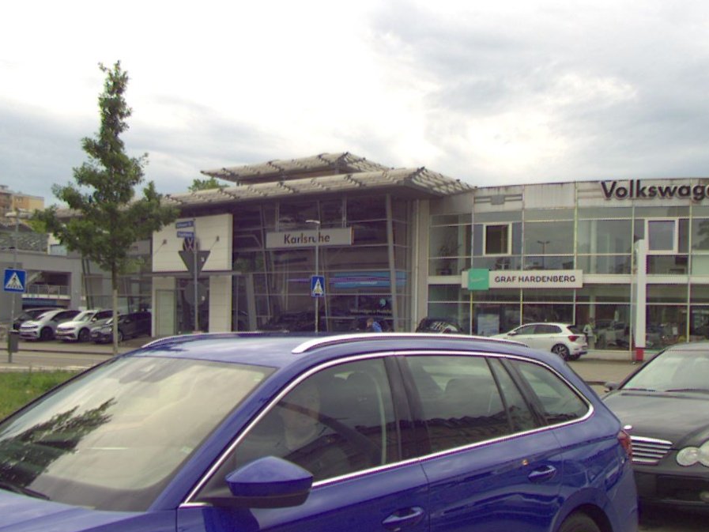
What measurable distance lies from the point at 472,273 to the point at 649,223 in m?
7.28

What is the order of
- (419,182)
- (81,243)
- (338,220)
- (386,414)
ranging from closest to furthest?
(386,414) < (81,243) < (419,182) < (338,220)

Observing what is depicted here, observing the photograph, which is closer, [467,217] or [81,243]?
[81,243]

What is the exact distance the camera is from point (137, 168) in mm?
15916

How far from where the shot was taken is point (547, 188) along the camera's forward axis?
3555 cm

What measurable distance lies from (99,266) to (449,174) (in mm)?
20443

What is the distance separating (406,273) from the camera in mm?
38050

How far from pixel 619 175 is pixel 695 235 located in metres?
5.64

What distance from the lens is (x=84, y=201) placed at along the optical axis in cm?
1630

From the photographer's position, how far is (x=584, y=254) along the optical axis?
117 ft

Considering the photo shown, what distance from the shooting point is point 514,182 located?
35985mm

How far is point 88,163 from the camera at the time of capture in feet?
50.9

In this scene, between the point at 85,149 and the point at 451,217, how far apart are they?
2497 centimetres

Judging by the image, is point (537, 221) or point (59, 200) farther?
point (537, 221)

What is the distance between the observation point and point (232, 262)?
3894 centimetres

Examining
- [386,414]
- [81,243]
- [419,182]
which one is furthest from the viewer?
[419,182]

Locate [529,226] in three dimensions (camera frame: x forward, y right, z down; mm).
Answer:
(40107, 8386, -1781)

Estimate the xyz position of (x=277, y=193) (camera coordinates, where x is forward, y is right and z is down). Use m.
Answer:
(36.95, -3.66, -3.27)

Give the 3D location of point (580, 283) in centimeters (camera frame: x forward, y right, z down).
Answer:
(3462, 937, 76)

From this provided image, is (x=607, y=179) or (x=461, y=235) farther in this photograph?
(x=461, y=235)

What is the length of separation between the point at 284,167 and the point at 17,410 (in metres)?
44.6

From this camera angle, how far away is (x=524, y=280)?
35409 mm

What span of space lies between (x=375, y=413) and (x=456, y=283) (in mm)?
33797
